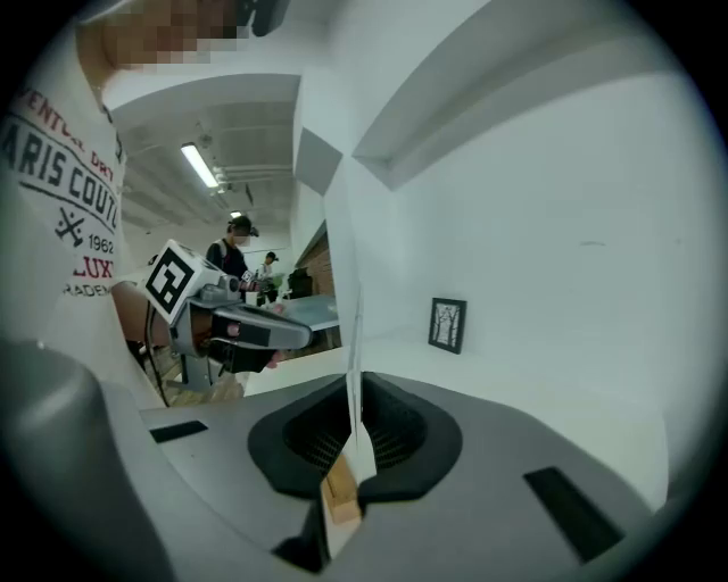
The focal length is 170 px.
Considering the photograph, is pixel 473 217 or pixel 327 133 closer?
pixel 473 217

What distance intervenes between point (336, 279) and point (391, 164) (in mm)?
602

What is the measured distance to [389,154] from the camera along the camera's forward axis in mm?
576

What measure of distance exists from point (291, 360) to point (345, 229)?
20.45 inches

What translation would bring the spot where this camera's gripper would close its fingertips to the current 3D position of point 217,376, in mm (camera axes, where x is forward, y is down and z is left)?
(44, 47, 158)

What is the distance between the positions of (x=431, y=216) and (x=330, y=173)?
518 millimetres

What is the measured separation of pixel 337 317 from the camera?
109.6 centimetres

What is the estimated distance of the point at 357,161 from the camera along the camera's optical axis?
1.904ft

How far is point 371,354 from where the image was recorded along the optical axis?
1.695 feet

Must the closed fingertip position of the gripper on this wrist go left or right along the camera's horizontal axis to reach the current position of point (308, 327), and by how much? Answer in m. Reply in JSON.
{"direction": "left", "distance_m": 0.055}

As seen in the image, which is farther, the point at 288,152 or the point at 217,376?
the point at 288,152

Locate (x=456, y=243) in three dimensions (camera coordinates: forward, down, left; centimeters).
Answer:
(43.3, -12.6, -26.1)

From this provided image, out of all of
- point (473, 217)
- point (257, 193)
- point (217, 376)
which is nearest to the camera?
point (217, 376)

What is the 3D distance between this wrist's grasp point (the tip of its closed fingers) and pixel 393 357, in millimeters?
415

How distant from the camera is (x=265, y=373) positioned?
0.439 metres

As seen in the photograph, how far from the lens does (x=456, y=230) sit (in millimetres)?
424

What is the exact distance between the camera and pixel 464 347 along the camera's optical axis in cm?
44.4

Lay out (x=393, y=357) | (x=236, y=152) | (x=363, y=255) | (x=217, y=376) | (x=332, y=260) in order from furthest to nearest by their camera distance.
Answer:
(x=236, y=152), (x=332, y=260), (x=363, y=255), (x=393, y=357), (x=217, y=376)

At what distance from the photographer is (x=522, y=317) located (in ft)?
0.969

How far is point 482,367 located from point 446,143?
0.609 metres

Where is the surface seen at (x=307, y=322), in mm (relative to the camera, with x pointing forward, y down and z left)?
(1046, 207, 342)

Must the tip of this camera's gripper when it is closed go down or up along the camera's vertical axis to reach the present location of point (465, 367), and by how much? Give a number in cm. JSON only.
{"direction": "down", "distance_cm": 14.3}

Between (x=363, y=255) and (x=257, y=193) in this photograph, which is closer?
(x=363, y=255)

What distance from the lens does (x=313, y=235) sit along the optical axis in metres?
1.630

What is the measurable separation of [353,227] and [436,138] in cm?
39.8

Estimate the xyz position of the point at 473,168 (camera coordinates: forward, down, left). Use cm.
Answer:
(33.2, -30.0, -27.7)

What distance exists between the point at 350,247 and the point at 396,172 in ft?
1.146
